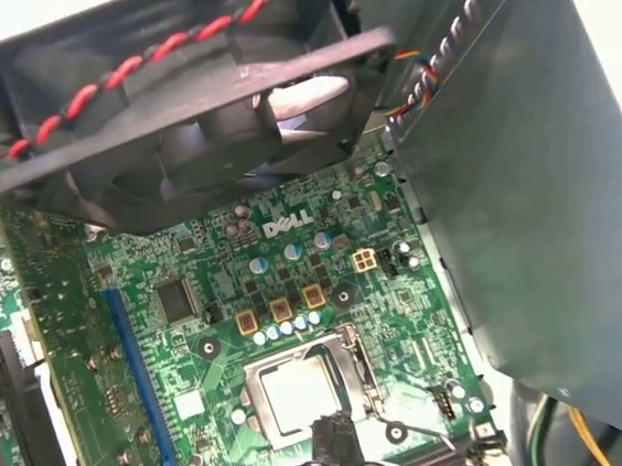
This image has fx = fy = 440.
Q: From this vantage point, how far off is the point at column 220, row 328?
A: 0.225m.
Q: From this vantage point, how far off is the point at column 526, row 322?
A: 0.170m.
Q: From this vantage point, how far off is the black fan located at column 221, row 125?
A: 0.118m.
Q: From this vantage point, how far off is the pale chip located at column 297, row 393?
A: 0.217m.
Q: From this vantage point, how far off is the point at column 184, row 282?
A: 0.225m.
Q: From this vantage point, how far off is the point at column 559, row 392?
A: 0.165m.
